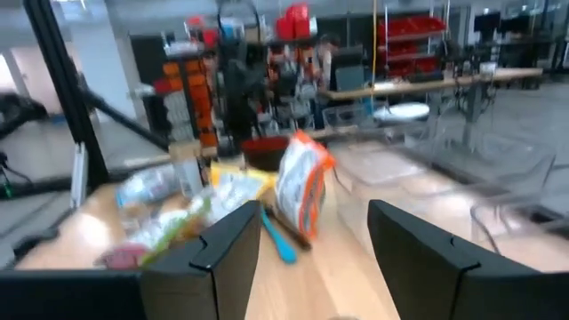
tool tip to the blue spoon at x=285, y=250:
288 millimeters
